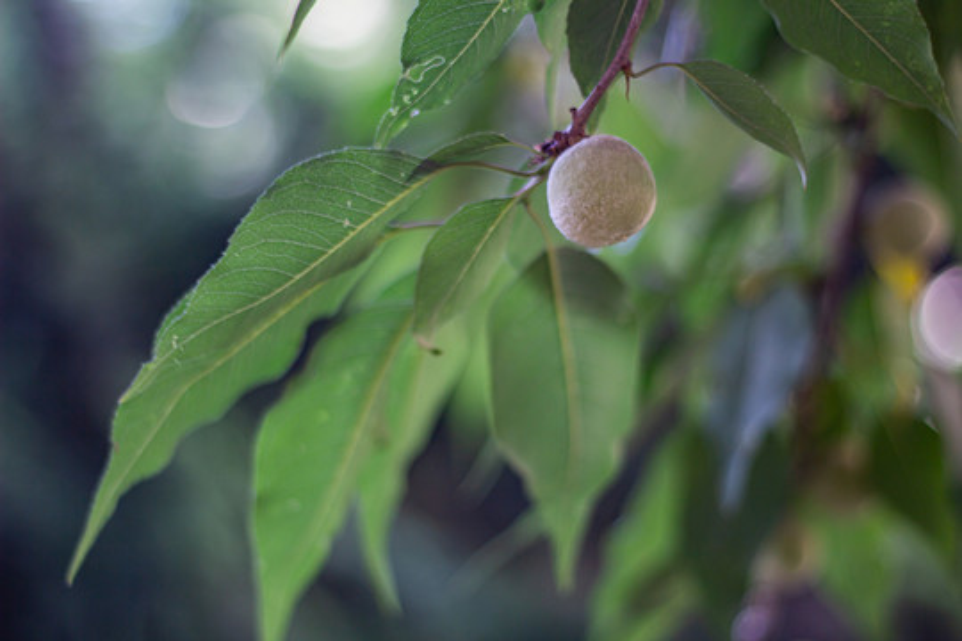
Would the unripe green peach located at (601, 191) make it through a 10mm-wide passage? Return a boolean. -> False
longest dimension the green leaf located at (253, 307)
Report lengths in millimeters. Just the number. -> 127
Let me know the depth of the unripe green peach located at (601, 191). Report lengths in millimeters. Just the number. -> 308
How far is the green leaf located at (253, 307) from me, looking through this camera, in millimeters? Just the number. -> 331
